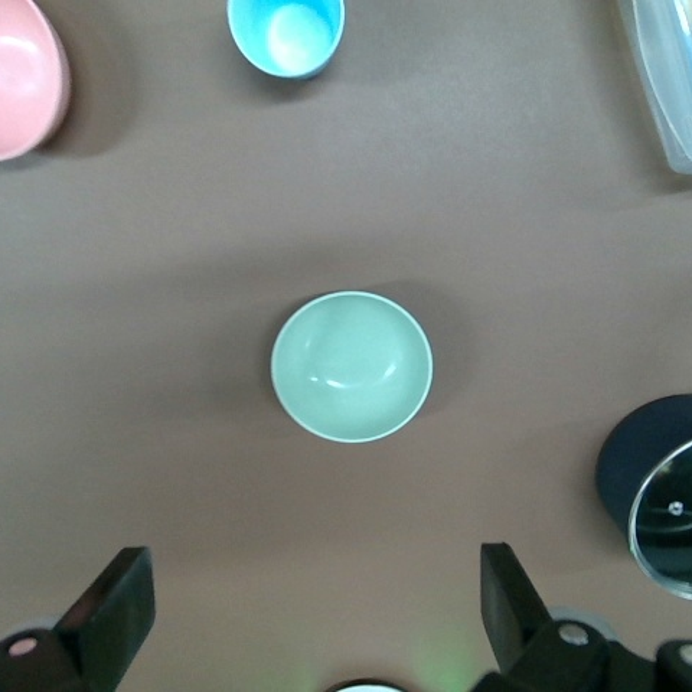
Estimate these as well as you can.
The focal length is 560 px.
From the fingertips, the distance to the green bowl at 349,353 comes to 355 mm.
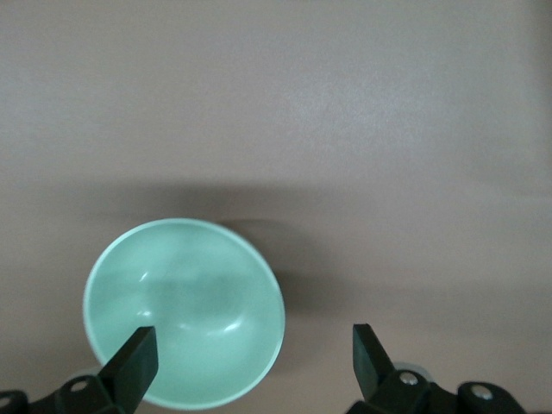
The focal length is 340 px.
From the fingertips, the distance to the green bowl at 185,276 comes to 117 mm.
